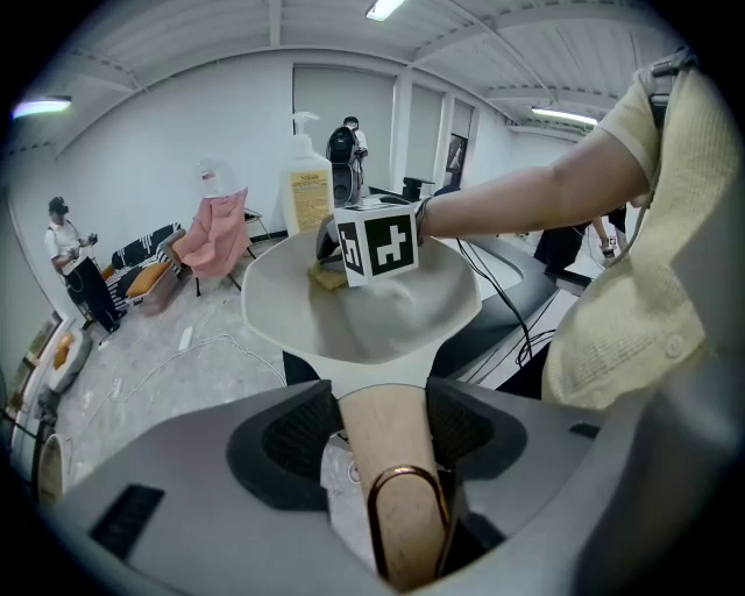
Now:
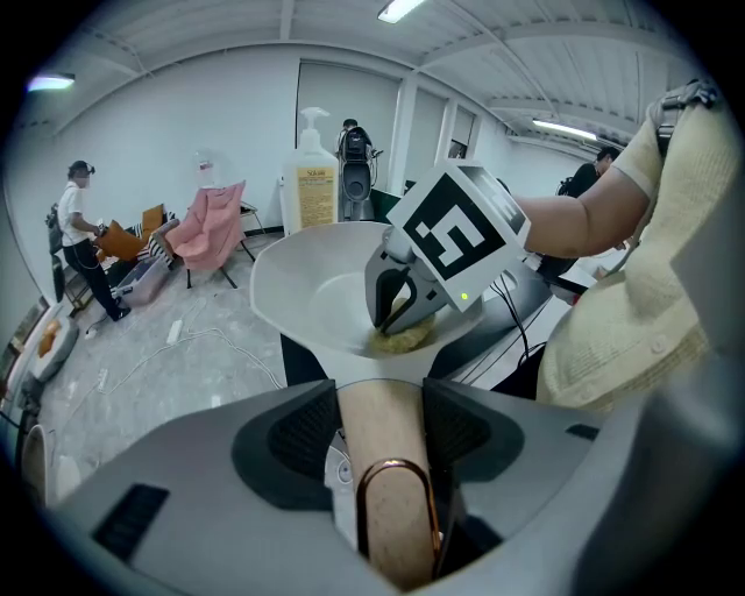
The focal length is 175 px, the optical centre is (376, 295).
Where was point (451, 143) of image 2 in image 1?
[451, 137]
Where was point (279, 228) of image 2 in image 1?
[284, 233]
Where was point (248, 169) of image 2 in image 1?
[249, 176]
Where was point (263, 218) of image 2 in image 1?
[268, 223]
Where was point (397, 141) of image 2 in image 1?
[396, 138]
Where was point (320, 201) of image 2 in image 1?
[316, 205]
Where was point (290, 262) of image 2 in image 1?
[288, 267]
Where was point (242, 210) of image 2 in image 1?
[247, 217]
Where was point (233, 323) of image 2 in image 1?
[242, 328]
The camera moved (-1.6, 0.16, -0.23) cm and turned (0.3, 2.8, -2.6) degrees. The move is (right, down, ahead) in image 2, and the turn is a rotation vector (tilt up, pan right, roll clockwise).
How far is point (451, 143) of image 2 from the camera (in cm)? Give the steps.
Match in image 1: (451, 137)
Lens distortion: too large to triangulate
Estimated depth ≈ 276.6 cm
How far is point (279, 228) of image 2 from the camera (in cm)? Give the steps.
Match in image 1: (284, 233)
Lens distortion: too large to triangulate
Estimated depth ≈ 246.5 cm
